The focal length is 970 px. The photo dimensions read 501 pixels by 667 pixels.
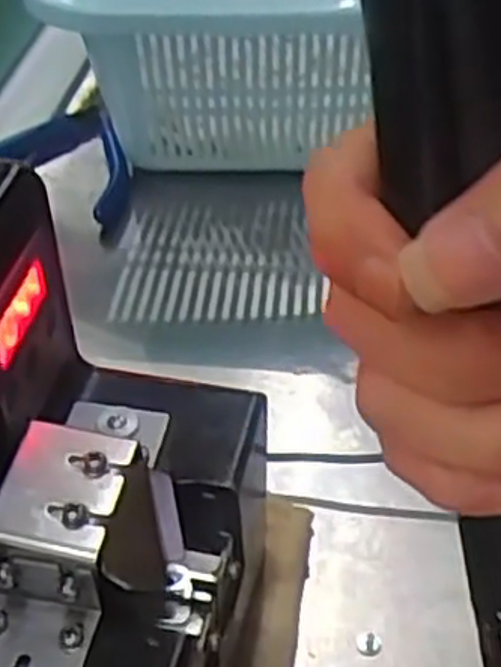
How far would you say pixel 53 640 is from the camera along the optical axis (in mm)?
218

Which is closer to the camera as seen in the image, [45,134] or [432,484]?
[432,484]

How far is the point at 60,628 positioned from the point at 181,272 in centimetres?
32.3

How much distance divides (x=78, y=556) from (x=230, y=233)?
0.32m

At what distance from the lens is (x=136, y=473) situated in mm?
234

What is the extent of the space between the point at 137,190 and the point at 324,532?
232mm

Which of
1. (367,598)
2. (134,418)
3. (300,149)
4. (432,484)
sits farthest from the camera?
(300,149)

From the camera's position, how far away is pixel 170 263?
52.5 cm

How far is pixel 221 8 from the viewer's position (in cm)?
41.3

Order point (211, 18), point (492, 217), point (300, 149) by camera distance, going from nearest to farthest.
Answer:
point (492, 217)
point (211, 18)
point (300, 149)

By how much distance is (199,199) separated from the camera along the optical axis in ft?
1.68

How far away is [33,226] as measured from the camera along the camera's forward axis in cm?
24.4

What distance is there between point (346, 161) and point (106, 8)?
24.4 cm

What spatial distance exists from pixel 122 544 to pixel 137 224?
316mm

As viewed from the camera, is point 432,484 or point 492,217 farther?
point 432,484

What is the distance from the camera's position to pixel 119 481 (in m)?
0.23

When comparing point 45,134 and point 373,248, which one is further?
point 45,134

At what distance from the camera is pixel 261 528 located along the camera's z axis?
329mm

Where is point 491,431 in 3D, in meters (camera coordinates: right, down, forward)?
(0.048, 0.020, 0.192)

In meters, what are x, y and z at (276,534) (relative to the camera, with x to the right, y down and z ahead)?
(0.009, 0.069, 0.329)

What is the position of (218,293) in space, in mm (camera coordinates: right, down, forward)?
(-17, -20, 530)

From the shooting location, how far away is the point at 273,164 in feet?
1.64

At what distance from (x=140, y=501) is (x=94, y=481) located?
1.2 cm
